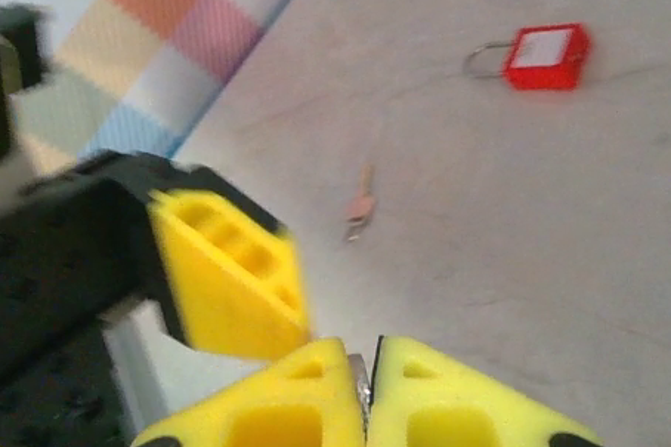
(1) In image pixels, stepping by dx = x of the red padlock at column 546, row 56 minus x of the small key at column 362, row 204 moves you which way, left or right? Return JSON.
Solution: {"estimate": "right"}
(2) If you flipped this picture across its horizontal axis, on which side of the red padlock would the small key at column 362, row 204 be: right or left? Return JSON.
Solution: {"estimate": "left"}
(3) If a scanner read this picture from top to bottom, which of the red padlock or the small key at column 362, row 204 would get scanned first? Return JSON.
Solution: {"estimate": "the red padlock"}
